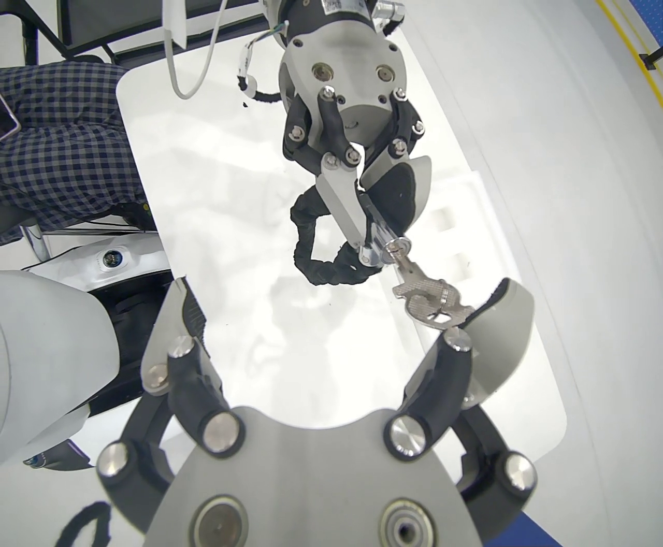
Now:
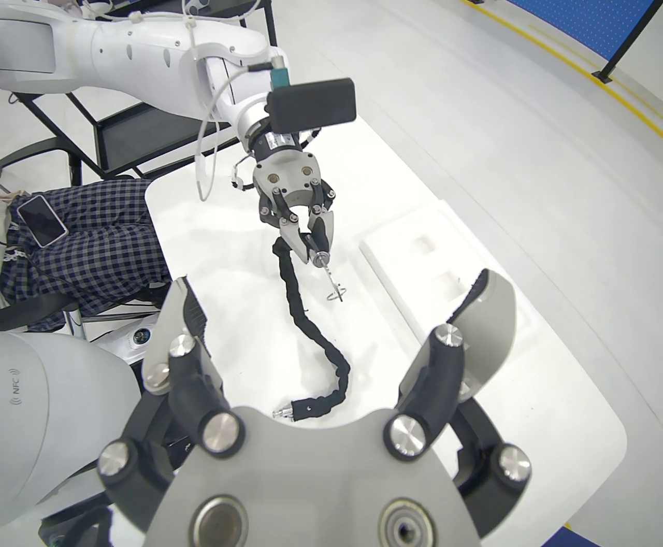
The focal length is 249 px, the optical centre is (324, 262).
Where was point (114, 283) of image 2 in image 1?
[78, 198]
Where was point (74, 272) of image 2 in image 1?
[29, 180]
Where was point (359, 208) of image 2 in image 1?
hidden
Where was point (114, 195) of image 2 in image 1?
[77, 82]
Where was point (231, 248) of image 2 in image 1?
[224, 181]
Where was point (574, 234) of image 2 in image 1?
[568, 222]
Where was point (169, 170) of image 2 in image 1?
[147, 53]
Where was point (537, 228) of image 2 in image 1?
[537, 208]
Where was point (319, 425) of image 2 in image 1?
[303, 383]
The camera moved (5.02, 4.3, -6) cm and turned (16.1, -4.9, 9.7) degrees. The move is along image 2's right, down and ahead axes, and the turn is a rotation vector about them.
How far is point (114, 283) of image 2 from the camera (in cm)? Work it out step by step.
In image 1: (78, 198)
Lens distortion: too large to triangulate
Depth ≈ 59.5 cm
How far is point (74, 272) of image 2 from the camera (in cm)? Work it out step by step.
In image 1: (29, 180)
Lens distortion: too large to triangulate
Depth ≈ 55.2 cm
